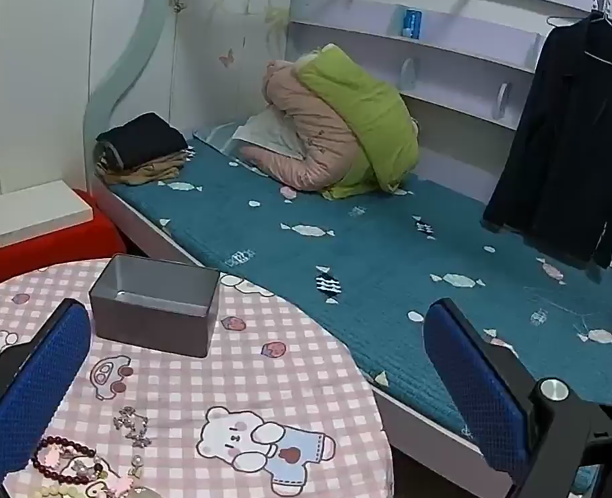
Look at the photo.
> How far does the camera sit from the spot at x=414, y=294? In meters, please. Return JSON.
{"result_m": 1.119}
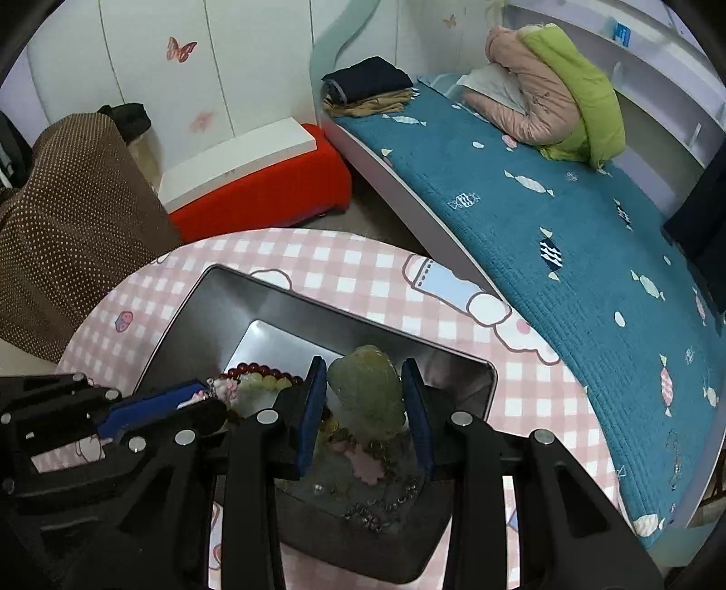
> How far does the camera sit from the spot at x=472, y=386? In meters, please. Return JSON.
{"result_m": 0.110}
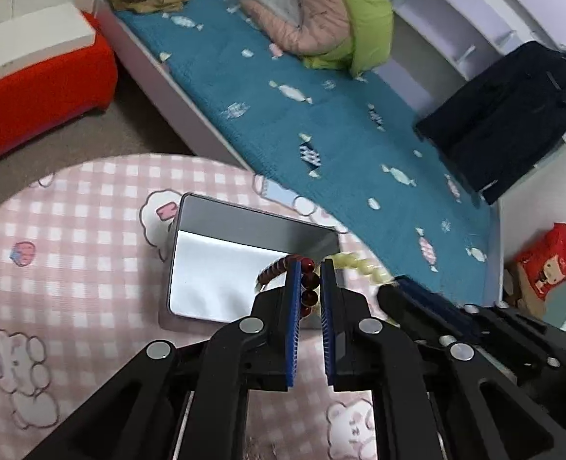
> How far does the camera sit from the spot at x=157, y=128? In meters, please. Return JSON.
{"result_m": 1.117}
